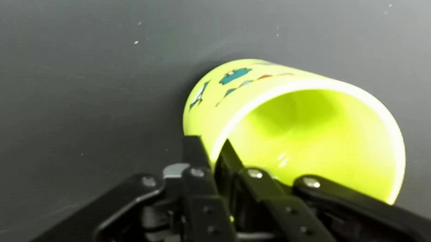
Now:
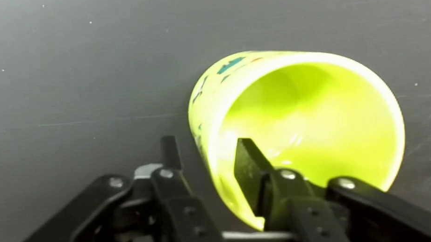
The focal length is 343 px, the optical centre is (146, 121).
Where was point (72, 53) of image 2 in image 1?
out of view
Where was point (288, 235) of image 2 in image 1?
on the gripper
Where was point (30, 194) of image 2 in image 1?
out of view
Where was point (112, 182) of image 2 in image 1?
on the gripper
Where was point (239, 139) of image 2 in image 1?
moved
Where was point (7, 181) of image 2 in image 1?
out of view
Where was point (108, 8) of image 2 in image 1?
out of view
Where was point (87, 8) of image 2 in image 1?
out of view
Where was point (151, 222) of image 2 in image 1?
on the gripper
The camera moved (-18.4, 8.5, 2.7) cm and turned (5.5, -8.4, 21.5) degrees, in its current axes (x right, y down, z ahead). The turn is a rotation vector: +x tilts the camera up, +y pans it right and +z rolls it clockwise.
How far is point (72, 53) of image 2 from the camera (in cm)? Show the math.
In image 1: out of view, so can't triangulate
Depth by eye ≈ 23.9 cm
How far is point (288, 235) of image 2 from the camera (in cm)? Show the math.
In image 1: it moves with the camera, so can't triangulate
Depth by eye ≈ 9.7 cm
